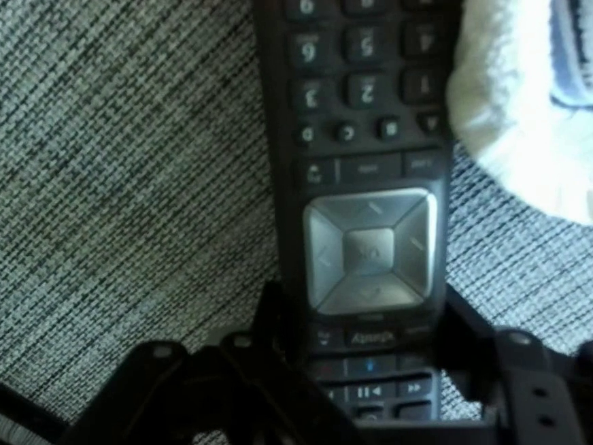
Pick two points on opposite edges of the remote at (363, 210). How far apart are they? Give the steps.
Physical span ~ 4.4 cm
Edges: (275, 210), (447, 210)
Apparent span = 447 - 275 = 172 px
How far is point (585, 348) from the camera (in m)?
0.12
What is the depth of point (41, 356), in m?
0.18
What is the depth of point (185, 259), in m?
0.16
